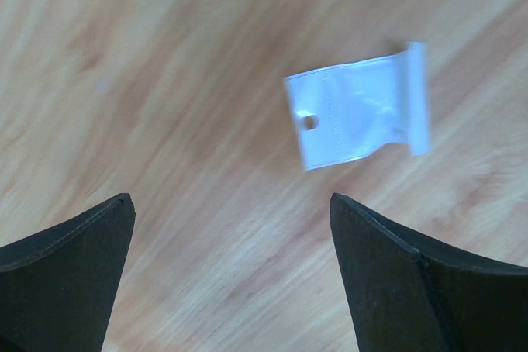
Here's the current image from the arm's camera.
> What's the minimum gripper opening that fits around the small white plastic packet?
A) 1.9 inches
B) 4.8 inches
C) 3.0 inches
A
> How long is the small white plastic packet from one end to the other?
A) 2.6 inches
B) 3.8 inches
A
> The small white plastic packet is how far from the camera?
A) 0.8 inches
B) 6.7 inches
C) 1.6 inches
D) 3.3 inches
B
